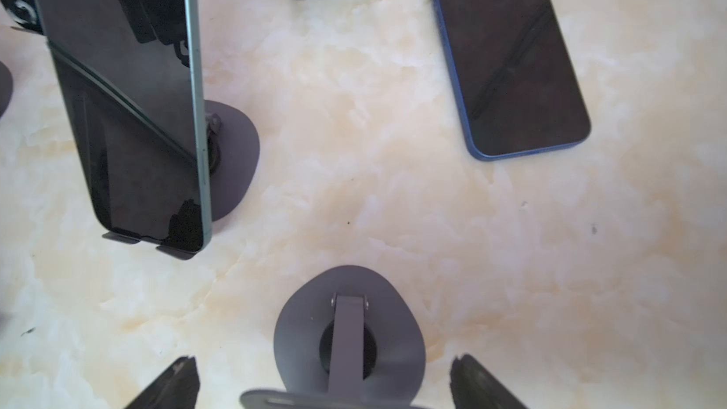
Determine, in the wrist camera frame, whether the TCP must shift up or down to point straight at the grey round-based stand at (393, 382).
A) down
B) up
A)

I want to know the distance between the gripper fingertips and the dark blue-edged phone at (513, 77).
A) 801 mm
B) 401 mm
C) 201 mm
C)

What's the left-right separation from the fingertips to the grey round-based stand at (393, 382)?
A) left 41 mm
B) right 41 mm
B)

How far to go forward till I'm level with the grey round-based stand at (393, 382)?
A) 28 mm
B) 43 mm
B)

